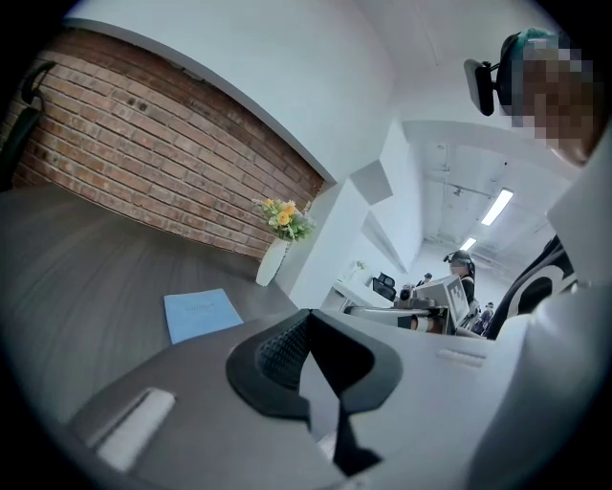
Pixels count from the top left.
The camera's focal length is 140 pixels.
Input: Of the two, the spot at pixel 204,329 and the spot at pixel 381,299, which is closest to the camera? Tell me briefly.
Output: Closer: the spot at pixel 204,329
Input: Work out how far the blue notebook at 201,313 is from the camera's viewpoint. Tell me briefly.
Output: Maybe 26.8 centimetres.
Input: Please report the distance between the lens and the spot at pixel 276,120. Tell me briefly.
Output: 51.2 centimetres, roughly.
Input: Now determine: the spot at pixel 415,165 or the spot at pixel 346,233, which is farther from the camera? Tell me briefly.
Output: The spot at pixel 415,165.
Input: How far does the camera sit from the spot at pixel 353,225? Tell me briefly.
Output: Close to 104.3 centimetres.
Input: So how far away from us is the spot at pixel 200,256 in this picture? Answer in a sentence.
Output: It's roughly 49.8 centimetres from the lens.
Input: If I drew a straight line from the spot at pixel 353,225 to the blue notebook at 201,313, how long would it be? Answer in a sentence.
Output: I'd say 101.0 centimetres.
